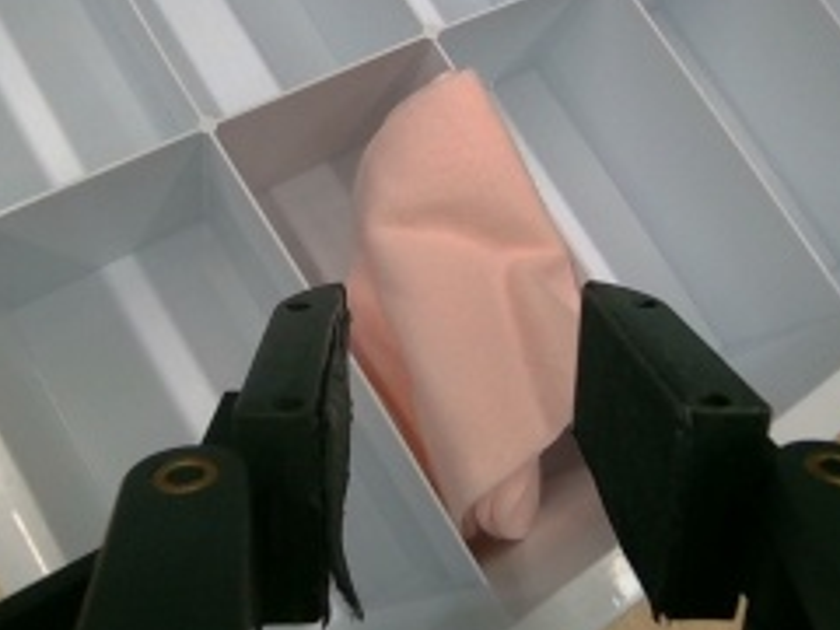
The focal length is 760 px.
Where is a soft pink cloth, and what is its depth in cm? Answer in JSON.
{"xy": [460, 281], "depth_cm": 16.9}
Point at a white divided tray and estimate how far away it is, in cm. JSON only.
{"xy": [806, 61], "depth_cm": 23.0}
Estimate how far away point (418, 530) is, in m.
0.17
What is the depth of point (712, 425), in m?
0.07
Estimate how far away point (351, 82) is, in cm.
18.4
